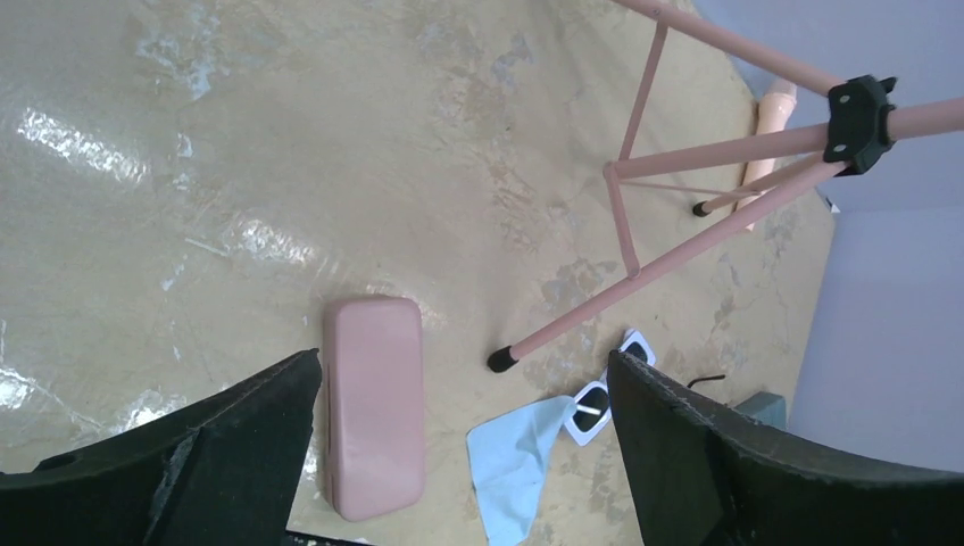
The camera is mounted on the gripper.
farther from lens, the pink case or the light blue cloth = light blue cloth
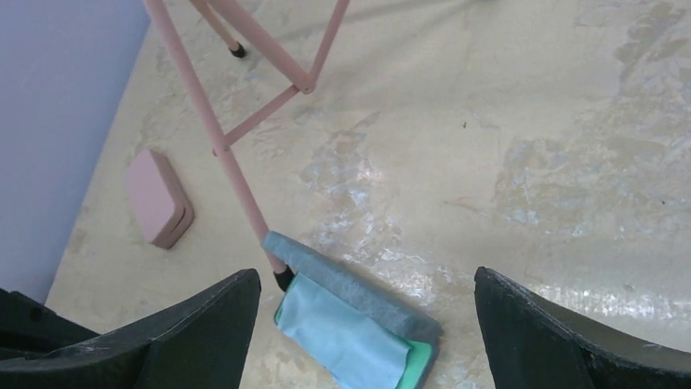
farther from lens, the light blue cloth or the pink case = pink case
